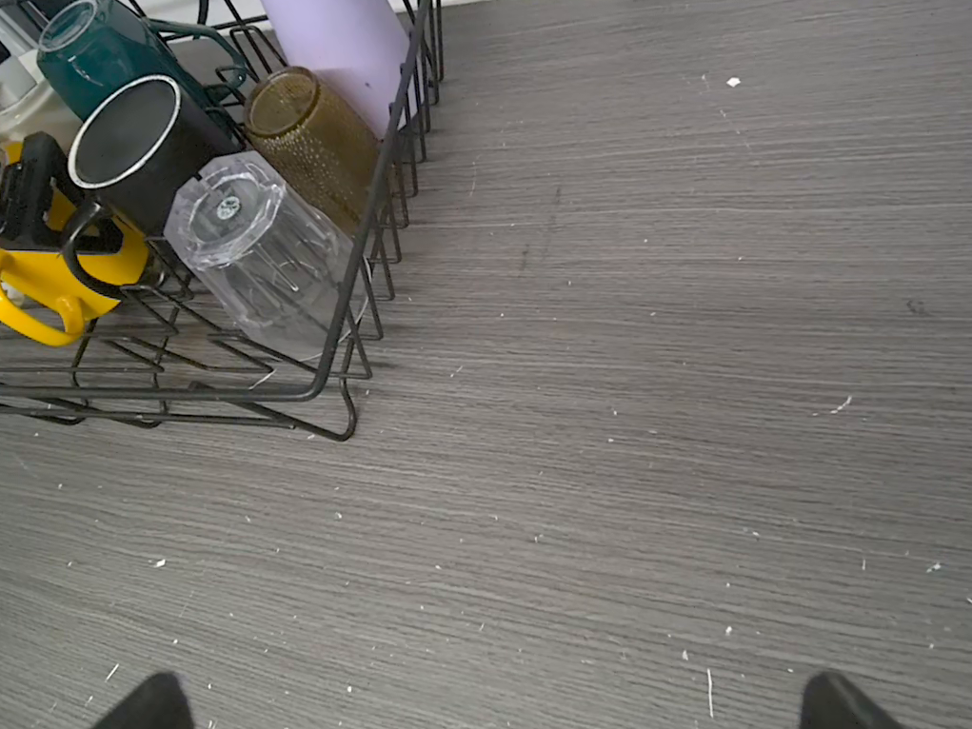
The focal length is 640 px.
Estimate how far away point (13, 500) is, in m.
0.446
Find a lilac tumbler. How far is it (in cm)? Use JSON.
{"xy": [338, 29], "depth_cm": 38.4}
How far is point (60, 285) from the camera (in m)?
0.426
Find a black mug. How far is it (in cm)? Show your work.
Position in the image: (148, 139)
Edges: (64, 261), (189, 98)
Size in the image = √((189 - 64)² + (261 - 98)²) = 205 px
True size ≈ 12.5 cm
Depth = focal length · true size / size in the image = 640 · 12.5 / 205 = 39.0 cm
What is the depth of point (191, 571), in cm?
37.4
